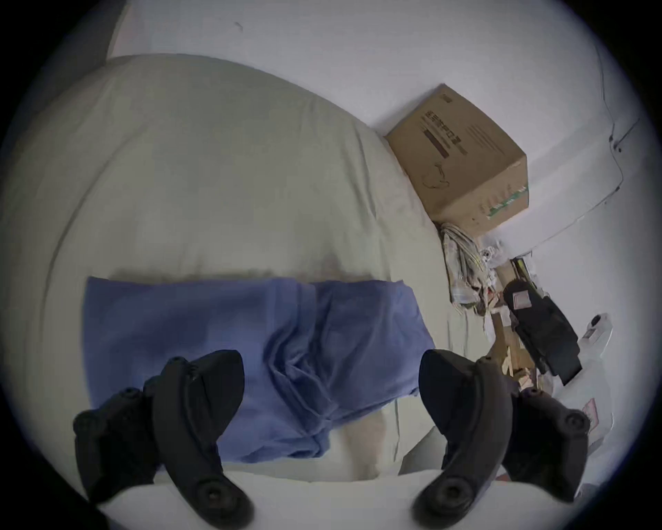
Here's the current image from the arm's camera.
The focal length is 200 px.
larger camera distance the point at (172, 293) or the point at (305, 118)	the point at (305, 118)
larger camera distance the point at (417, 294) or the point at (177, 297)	the point at (417, 294)
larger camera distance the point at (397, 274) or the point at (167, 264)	the point at (397, 274)
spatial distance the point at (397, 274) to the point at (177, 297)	14.3 in
